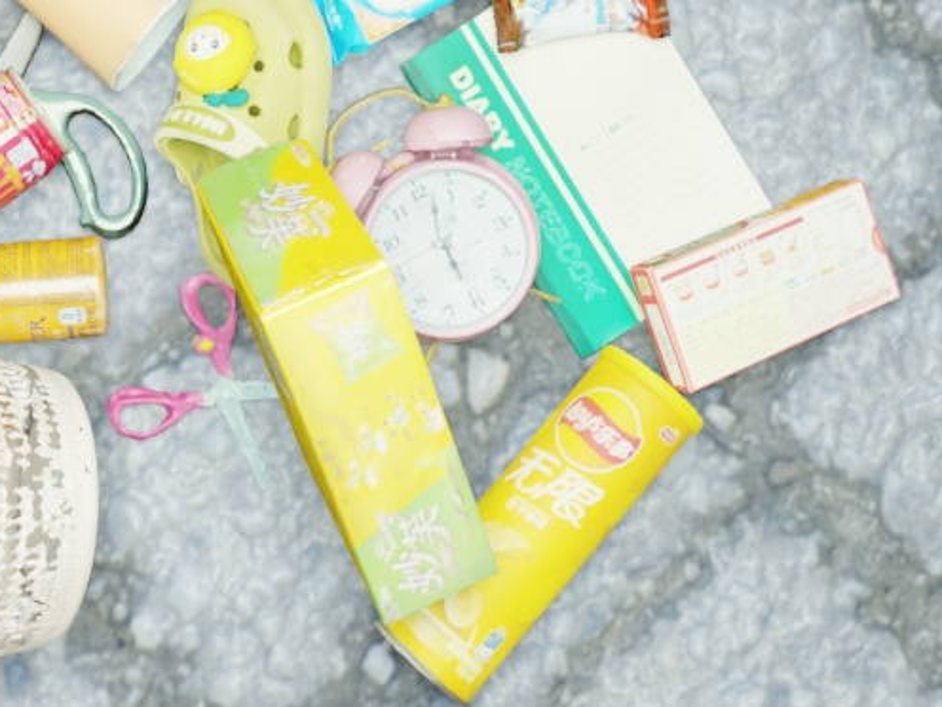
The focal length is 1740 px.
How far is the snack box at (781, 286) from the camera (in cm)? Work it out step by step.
Edge pixels: (652, 338), (884, 240)
Real size across the view: about 14.8 cm
Apparent size = sqrt((884 - 652)^2 + (338 - 240)^2) = 252 px
Depth = focal length * real size / apparent size = 1740 * 14.8 / 252 = 102.2 cm
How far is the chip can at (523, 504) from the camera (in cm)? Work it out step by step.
Edge pixels: (664, 377), (416, 670)
Real size across the view: about 22.1 cm
Apparent size = sqrt((664 - 416)^2 + (670 - 377)^2) = 384 px
Depth = focal length * real size / apparent size = 1740 * 22.1 / 384 = 100.1 cm
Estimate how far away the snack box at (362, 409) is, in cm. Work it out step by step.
Edge pixels: (258, 148), (451, 597)
Real size across the view: about 25.8 cm
Apparent size = sqrt((451 - 258)^2 + (597 - 148)^2) = 489 px
Depth = focal length * real size / apparent size = 1740 * 25.8 / 489 = 91.8 cm
